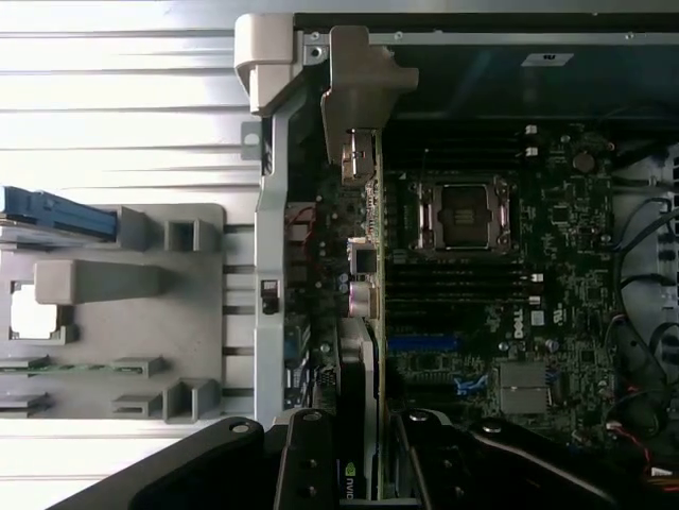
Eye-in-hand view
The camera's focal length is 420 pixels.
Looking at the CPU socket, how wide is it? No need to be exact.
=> Best guess: 83 millimeters.
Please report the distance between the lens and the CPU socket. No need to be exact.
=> About 388 millimeters.
